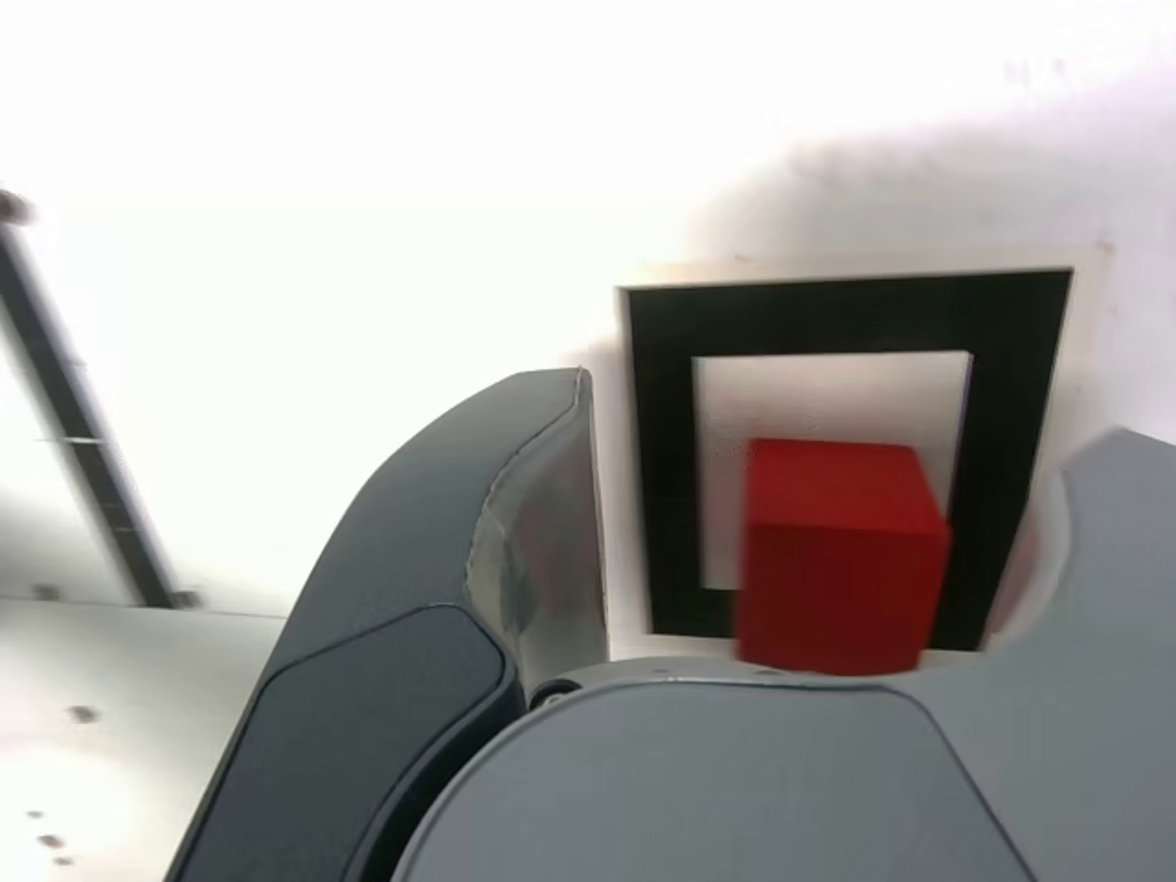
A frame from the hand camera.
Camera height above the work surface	7 in
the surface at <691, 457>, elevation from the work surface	0 in
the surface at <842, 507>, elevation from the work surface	1 in
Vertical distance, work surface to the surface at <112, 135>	0 in
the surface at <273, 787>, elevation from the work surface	5 in
